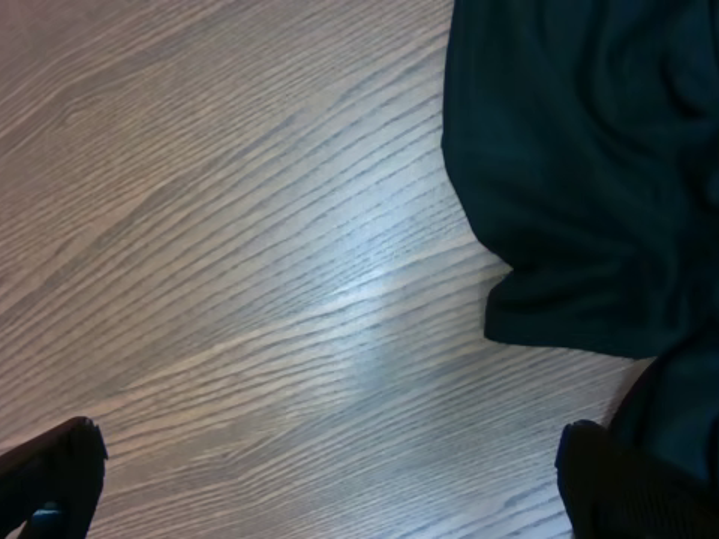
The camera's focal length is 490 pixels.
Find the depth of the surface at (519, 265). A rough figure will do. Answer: 30 cm
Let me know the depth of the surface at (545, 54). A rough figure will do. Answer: 28 cm
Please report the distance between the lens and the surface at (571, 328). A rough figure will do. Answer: 29 cm
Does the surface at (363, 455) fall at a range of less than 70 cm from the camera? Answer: yes
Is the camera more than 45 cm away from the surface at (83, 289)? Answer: no
